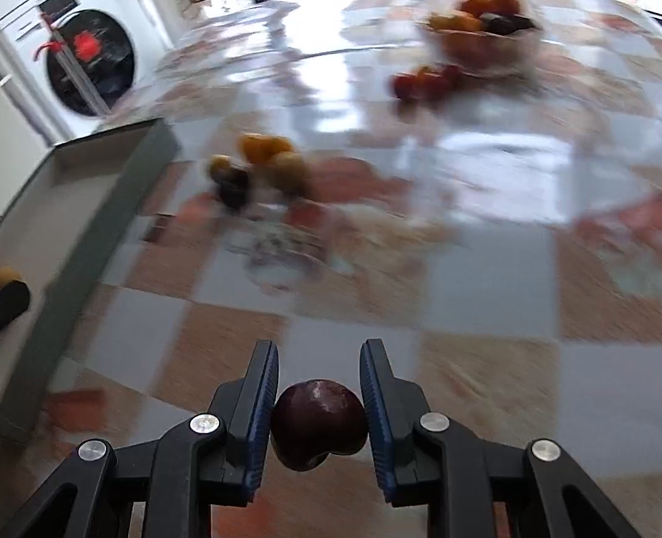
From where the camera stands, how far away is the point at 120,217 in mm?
258

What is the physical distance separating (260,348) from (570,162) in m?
0.22

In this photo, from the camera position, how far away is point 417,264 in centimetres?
18.9

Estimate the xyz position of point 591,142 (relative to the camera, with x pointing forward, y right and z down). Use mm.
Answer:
(205, 182, -85)

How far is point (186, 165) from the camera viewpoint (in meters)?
0.30

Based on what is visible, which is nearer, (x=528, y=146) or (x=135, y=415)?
(x=135, y=415)

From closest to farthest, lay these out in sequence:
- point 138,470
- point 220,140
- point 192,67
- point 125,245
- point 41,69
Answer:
point 138,470
point 125,245
point 220,140
point 192,67
point 41,69

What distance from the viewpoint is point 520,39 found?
0.23m

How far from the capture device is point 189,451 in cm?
6.7

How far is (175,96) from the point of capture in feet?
1.31

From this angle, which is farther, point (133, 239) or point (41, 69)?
point (41, 69)

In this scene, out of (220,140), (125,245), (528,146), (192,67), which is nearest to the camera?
(528,146)

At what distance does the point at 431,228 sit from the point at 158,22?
2118 millimetres

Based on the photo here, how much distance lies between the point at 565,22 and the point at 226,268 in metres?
0.46

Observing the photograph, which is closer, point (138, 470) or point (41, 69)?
point (138, 470)

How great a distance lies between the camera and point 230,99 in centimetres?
34.7

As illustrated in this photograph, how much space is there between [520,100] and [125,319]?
32.5 cm

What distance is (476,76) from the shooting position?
270 mm

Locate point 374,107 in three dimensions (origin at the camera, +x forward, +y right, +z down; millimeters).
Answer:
(276, 35, -127)

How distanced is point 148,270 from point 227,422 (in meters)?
0.19

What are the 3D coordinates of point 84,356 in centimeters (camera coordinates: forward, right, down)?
(20.7, -16.3, 6.0)

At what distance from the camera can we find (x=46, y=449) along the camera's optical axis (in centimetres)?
17.2

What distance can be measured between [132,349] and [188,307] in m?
0.04
